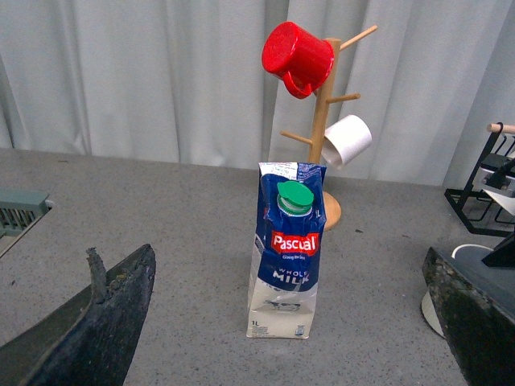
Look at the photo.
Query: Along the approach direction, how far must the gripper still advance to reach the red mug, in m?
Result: about 0.35 m
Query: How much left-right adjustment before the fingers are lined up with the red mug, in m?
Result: right 0.04 m
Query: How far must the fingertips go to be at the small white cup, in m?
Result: about 0.44 m
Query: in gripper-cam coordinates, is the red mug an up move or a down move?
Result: up
